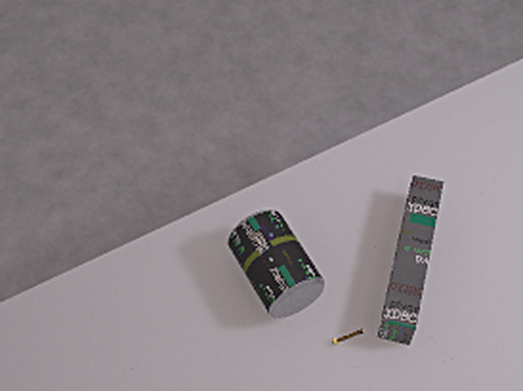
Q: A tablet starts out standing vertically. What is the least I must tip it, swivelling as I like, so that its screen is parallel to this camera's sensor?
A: 59 degrees
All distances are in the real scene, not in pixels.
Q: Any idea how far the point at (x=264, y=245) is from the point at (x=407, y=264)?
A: 16.6 cm
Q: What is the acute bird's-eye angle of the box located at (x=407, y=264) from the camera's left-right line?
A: 75 degrees
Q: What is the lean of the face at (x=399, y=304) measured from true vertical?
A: 90 degrees
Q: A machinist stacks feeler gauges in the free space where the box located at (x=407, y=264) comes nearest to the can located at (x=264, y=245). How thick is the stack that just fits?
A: 7.2 cm
